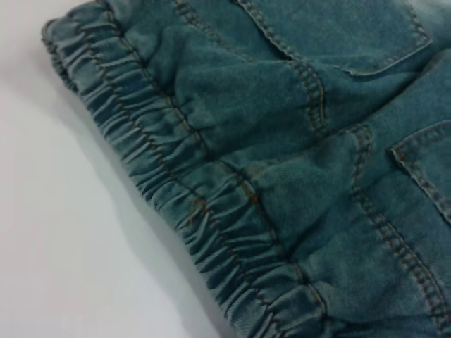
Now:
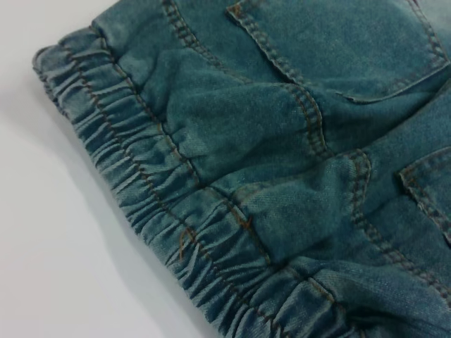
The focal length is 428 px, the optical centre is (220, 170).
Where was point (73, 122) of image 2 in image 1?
[82, 94]
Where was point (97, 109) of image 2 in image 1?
[105, 81]
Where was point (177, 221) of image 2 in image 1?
[187, 190]
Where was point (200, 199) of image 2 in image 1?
[210, 172]
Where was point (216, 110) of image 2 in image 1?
[222, 84]
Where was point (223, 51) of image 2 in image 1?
[224, 28]
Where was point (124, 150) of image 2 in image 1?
[133, 122]
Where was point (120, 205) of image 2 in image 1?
[129, 175]
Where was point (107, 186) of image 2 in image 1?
[116, 157]
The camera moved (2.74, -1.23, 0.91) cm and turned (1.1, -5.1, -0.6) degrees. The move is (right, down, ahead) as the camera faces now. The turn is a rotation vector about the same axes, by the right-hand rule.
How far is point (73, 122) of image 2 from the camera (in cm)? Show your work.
Same point in image 1: (82, 94)
Lens distortion: small
Corrected for the turn = (82, 94) rotated by (-1.1, 5.1, 0.6) degrees = (124, 103)
Shift in x = 124 - 73 = 51 px
Pixels from centre = 124 - 220 = -96 px
Depth = (focal length * move right - pixels from centre * move ahead) / shift = (428 * 2.74 - (-96) * 0.91) / 51 = (1172.72 - (-87.36)) / 51 = 1260.08 / 51 = 24.7 cm
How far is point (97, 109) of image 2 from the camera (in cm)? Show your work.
Same point in image 1: (105, 81)
Lens distortion: small
Corrected for the turn = (105, 81) rotated by (-1.1, 5.1, 0.6) degrees = (146, 90)
Shift in x = 146 - 97 = 49 px
Pixels from centre = 146 - 220 = -74 px
Depth = (focal length * move right - pixels from centre * move ahead) / shift = (428 * 2.74 - (-74) * 0.91) / 49 = (1172.72 - (-67.34)) / 49 = 1240.06 / 49 = 25.3 cm
